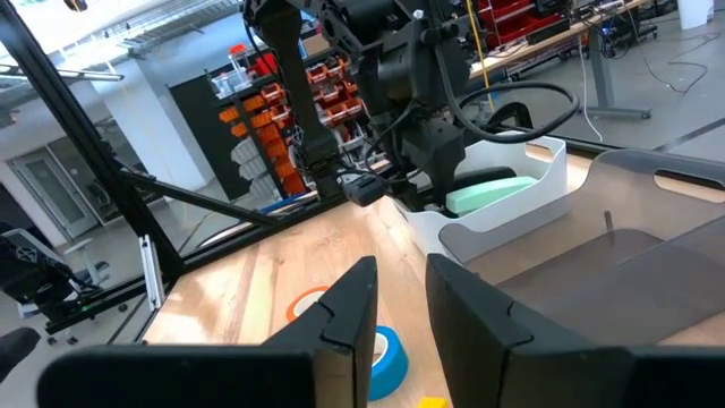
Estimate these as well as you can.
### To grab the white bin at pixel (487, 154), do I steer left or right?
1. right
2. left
1.

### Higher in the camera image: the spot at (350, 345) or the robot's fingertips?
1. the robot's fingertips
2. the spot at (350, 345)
1.

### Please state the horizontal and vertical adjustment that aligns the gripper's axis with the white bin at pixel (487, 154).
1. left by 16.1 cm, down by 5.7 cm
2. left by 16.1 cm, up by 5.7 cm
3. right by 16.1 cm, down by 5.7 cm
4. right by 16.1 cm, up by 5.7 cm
3.

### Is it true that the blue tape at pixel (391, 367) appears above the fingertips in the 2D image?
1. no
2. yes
1.

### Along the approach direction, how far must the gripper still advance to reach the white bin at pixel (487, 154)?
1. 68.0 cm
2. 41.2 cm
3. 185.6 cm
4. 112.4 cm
2.

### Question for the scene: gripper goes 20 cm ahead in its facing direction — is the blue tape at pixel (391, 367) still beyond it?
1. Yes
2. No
2.

